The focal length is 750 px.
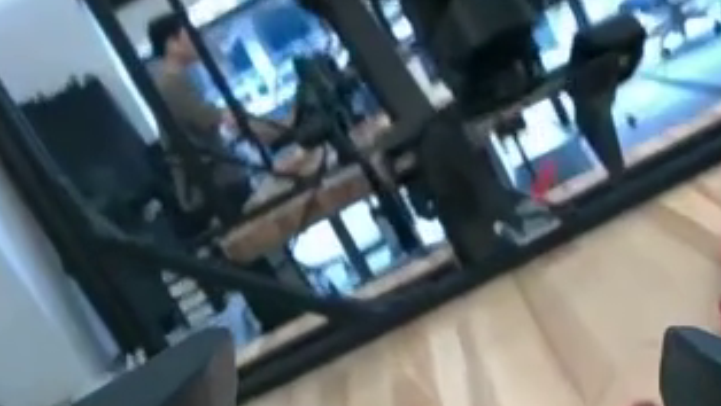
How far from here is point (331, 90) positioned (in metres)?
1.98

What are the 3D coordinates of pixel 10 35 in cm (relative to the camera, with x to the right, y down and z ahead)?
(-182.4, -87.3, 402.2)

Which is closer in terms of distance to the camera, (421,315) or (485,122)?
(485,122)

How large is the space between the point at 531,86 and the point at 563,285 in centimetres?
25.7

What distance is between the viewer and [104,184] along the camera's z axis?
280.2 centimetres

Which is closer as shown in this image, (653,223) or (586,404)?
(586,404)

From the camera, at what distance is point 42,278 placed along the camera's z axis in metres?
3.84

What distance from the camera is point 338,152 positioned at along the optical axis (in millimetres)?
1907

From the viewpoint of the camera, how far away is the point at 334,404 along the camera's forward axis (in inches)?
27.21

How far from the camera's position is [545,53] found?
476 millimetres

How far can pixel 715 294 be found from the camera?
1.739 ft

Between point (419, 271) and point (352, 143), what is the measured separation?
1094 mm

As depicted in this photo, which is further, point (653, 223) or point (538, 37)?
point (653, 223)

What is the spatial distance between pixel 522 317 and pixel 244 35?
3.40 metres

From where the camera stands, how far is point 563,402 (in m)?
0.50

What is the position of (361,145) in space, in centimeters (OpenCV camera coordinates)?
(0.6, -14.2, 188.9)

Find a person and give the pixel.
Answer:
[191, 86]
